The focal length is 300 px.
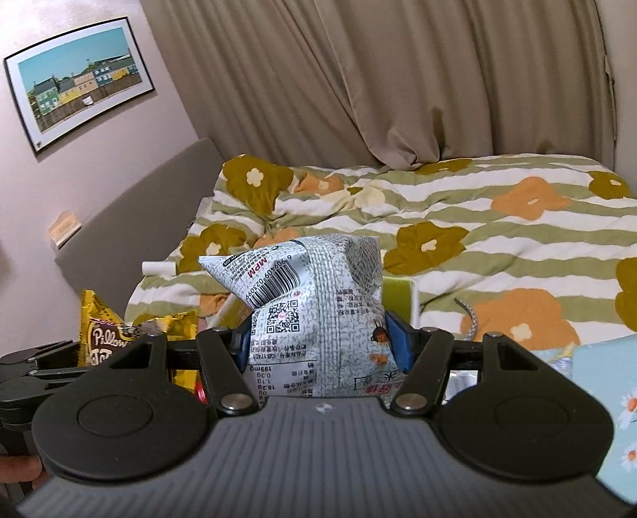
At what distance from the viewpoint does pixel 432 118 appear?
1.088 metres

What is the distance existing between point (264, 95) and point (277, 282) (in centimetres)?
144.9

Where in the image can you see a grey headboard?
[151, 215]

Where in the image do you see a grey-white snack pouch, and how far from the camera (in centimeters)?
(315,311), 11.0 centimeters

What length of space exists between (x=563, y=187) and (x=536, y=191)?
124 millimetres

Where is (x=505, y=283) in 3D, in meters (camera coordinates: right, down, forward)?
(0.440, 0.089, 0.611)

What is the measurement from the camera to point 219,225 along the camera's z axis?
1160mm

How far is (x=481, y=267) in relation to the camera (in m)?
0.660

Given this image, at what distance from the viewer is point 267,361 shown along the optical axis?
10.3 centimetres

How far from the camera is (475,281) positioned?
0.649m

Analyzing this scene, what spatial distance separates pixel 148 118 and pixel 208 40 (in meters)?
0.506

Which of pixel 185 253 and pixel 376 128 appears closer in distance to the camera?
pixel 185 253

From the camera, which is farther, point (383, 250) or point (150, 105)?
point (150, 105)

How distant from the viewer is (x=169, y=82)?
4.334 feet

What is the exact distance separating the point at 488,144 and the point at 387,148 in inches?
18.75

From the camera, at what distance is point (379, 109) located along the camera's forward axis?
115.7 centimetres

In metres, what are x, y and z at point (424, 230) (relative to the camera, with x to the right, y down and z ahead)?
(0.309, -0.048, 0.863)

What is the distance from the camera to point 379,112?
116.6cm

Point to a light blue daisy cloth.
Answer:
[605, 383]

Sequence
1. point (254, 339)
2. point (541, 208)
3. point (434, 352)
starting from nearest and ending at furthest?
point (434, 352)
point (254, 339)
point (541, 208)
